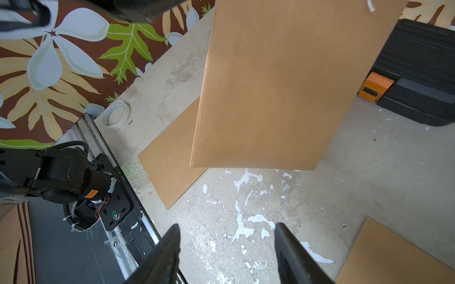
how far away is the black tool case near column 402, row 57 from the camera in this shot
Reply in plain English.
The black tool case sits about 28cm away.
Sideways move to line up with the black tool case, please. Reply in plain English.
Around 31cm right.
